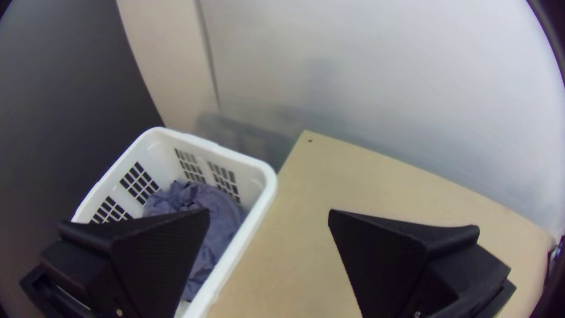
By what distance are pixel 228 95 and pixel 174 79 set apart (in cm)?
29.6

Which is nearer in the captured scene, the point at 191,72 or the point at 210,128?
the point at 191,72

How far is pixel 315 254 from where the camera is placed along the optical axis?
264mm

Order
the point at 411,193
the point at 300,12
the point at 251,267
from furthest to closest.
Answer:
the point at 300,12 > the point at 411,193 > the point at 251,267

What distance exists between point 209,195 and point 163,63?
61.9 cm

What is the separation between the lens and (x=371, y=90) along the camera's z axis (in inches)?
15.99

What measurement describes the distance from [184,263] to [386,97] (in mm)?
487

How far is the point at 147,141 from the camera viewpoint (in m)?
0.478

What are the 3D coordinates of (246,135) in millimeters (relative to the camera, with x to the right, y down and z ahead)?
(-85, -107, 774)

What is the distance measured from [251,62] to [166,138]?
31.0 centimetres

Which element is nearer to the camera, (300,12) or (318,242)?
(318,242)

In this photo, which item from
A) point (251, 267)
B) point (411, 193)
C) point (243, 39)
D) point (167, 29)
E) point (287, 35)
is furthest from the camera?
point (167, 29)

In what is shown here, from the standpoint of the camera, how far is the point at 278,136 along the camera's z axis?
2.253 feet

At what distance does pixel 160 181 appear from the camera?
541mm

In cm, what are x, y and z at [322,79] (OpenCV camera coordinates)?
(13.4, -20.4, 45.7)

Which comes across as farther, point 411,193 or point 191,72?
point 191,72

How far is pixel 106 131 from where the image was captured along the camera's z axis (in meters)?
0.791

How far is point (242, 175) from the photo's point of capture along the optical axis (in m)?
0.393

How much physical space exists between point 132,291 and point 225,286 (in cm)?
24.1

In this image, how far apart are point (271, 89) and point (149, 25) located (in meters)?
0.592

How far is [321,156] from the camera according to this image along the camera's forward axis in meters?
0.377

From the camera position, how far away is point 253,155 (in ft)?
2.796

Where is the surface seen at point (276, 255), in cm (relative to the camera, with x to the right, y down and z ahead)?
(1.2, 13.3, 26.9)
